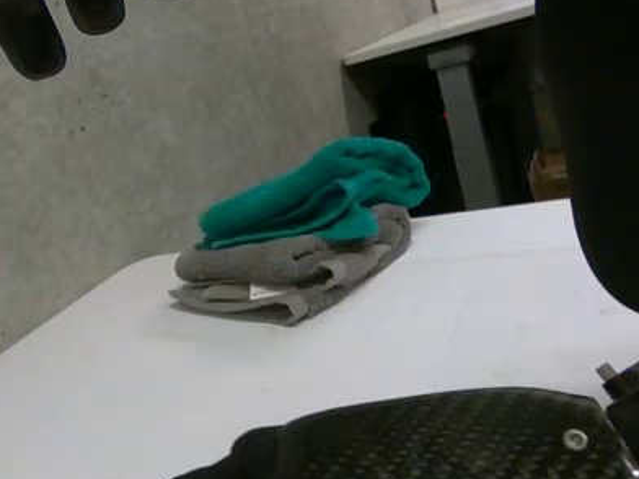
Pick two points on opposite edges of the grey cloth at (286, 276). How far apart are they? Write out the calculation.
True size ≈ 24.2 cm
Edges: (181, 302), (406, 248)
Size in the image = sqrt((406 - 181)^2 + (302 - 248)^2) = 231 px
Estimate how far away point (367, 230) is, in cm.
60.0
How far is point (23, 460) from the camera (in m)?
0.496
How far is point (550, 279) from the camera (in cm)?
51.8
